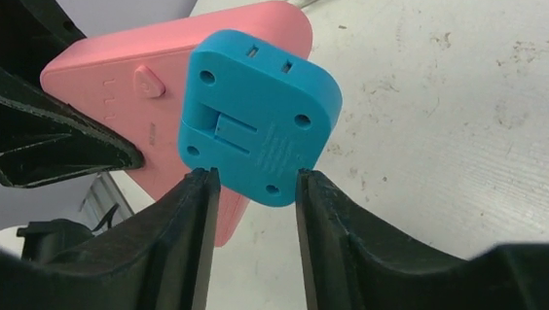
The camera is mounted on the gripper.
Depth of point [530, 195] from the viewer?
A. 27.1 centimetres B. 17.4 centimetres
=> A
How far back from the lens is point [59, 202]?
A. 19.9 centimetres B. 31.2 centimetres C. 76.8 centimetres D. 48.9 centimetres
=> C
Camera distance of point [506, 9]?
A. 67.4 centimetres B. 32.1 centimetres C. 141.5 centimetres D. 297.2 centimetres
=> B
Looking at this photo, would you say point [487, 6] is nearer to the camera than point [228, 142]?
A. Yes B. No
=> B
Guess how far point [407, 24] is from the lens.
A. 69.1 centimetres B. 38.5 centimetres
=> B
